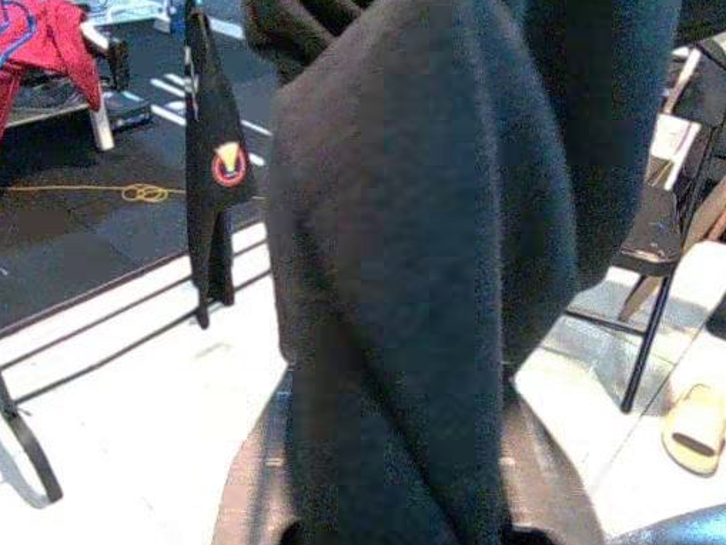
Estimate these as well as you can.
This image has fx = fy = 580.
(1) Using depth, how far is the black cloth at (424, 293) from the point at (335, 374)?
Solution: roughly 14 mm
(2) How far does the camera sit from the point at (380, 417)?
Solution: roughly 62 mm
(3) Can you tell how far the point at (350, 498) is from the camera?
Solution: roughly 61 mm
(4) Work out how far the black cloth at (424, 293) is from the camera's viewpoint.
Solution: roughly 60 mm
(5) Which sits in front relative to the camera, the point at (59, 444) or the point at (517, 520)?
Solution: the point at (517, 520)
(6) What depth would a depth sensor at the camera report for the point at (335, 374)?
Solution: roughly 64 mm
